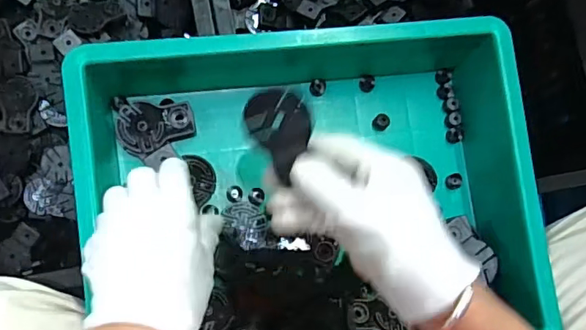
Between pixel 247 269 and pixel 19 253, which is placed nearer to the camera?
pixel 247 269

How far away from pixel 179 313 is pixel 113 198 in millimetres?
99

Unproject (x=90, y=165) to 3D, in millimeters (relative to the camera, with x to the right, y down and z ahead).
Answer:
(-142, 1, 361)

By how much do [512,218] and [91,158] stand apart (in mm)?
327

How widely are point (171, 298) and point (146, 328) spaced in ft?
0.070

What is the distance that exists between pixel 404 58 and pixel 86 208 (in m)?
0.293

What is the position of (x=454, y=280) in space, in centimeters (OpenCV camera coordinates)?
(8.8, 6.3, 27.1)

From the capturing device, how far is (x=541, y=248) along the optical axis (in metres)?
0.388

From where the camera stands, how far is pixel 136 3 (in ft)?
1.989

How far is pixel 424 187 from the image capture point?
305 mm

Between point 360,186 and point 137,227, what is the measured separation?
0.141 m

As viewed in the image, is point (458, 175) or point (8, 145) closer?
point (458, 175)

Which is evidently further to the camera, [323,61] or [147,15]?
[147,15]

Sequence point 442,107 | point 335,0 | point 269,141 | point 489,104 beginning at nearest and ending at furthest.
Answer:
1. point 269,141
2. point 489,104
3. point 442,107
4. point 335,0

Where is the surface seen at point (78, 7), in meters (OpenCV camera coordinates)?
(-0.241, -0.175, 0.594)

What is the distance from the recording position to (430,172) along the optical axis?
45.5 cm

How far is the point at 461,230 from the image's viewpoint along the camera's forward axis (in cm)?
43.0

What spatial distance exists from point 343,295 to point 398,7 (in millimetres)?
364

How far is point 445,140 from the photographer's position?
0.474m

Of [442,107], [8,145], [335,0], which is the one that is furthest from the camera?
[335,0]

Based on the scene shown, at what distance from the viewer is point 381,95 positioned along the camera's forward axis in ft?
1.553

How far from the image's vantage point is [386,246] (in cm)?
27.8

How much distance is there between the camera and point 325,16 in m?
0.620
